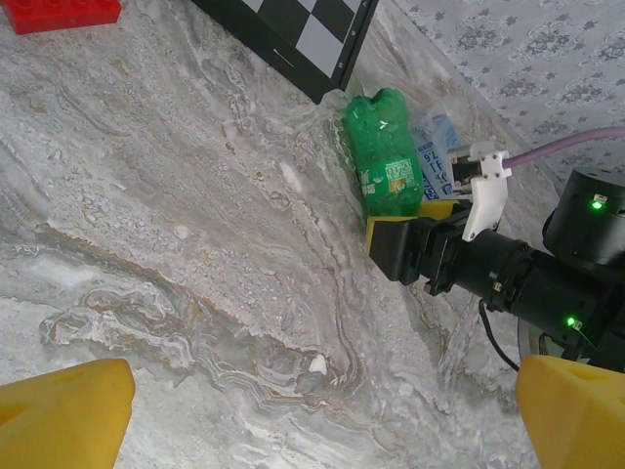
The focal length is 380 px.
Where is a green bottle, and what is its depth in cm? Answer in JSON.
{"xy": [376, 121], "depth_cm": 35.3}
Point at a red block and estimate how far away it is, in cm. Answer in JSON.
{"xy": [57, 15], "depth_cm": 23.9}
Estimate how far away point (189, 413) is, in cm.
29.1
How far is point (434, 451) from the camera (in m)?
0.46
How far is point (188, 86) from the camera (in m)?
0.30
